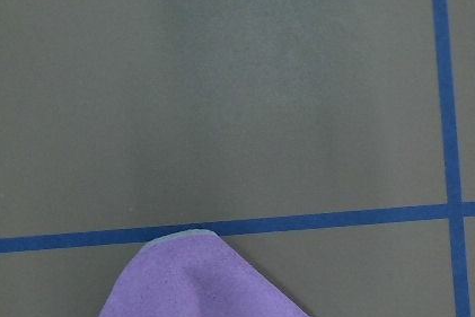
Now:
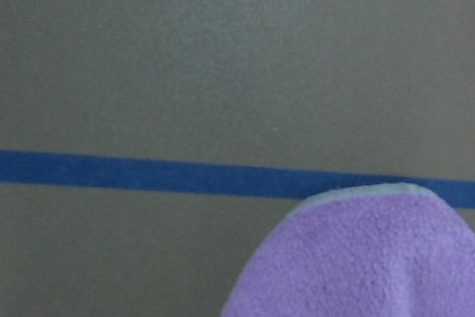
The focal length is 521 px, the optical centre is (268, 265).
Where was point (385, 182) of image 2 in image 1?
[187, 229]
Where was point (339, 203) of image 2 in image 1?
[155, 245]
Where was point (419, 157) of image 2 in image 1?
[203, 214]
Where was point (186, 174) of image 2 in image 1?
[89, 242]
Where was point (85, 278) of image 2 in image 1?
[50, 296]
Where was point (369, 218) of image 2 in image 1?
[166, 251]
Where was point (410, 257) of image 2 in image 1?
[185, 267]
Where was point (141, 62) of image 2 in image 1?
[62, 194]
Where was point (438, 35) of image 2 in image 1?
[204, 151]
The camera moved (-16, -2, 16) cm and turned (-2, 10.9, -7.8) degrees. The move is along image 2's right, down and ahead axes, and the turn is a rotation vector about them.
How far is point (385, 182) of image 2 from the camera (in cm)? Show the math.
In image 1: (187, 229)
Lens distortion: small
Corrected for the turn = (187, 229) rotated by (2, -10.9, 7.8) degrees = (88, 190)
Shift in x = 88 - 385 = -297 px
Pixels from centre = 88 - 268 = -180 px
Depth = (focal length * move right - pixels from centre * move ahead) / shift = (521 * (-16) - (-180) * 16) / (-297) = (-8336 - (-2880)) / (-297) = -5456 / (-297) = 18.4 cm
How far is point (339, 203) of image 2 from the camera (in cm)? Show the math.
In image 1: (155, 245)
Lens distortion: small
Corrected for the turn = (155, 245) rotated by (2, -10.9, 7.8) degrees = (51, 202)
Shift in x = 51 - 339 = -288 px
Pixels from centre = 51 - 268 = -217 px
Depth = (focal length * move right - pixels from centre * move ahead) / shift = (521 * (-16) - (-217) * 16) / (-288) = (-8336 - (-3472)) / (-288) = -4864 / (-288) = 16.9 cm
